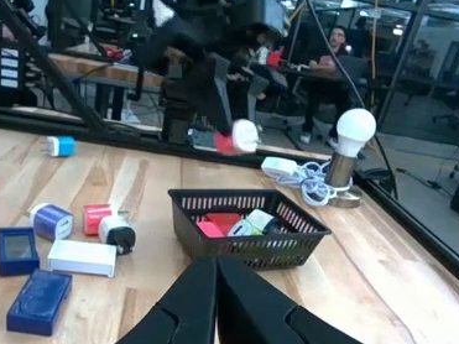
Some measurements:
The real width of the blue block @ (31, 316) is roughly 3.3 cm.
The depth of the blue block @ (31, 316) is 30.0 cm.
